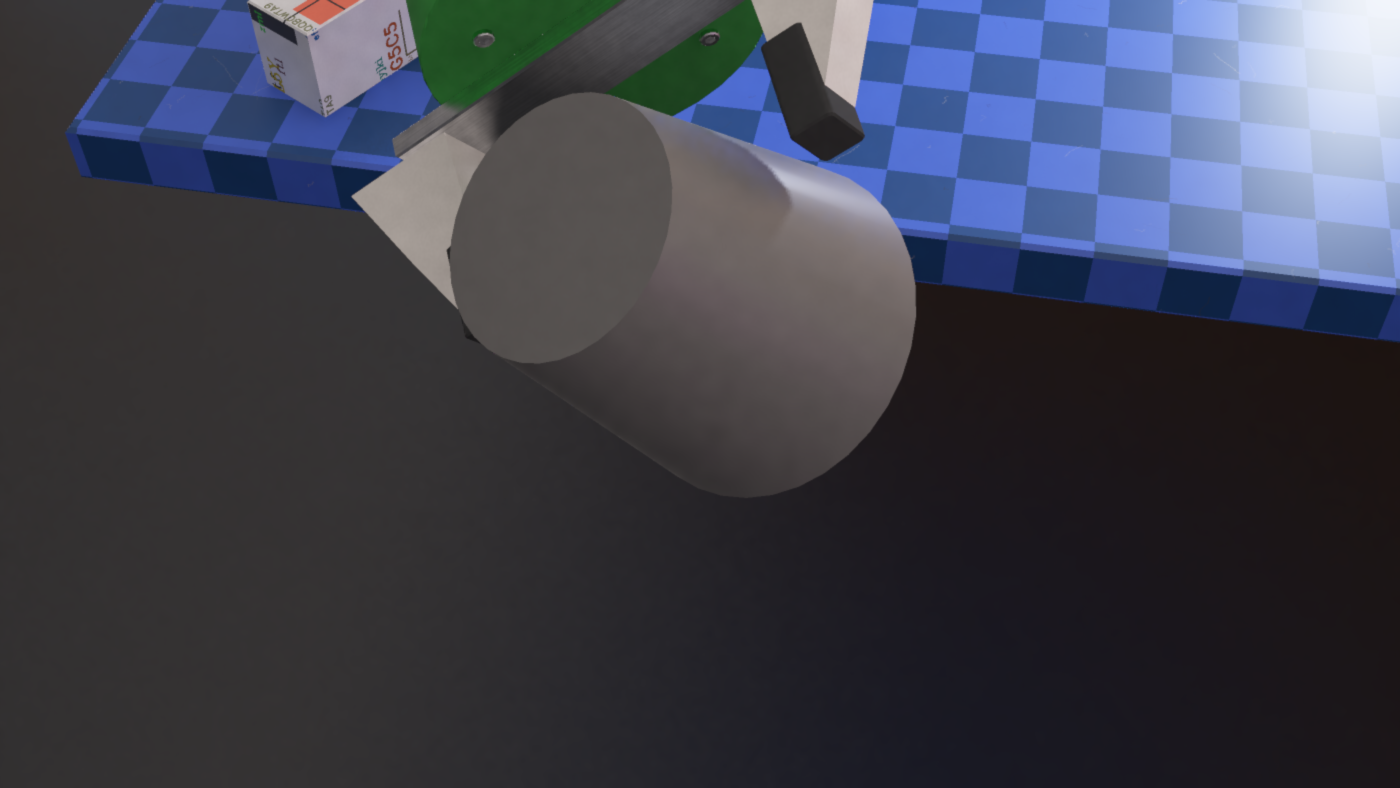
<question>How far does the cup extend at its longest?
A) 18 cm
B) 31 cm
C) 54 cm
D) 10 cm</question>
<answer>D)</answer>
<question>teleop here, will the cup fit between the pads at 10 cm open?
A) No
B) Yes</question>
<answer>B)</answer>
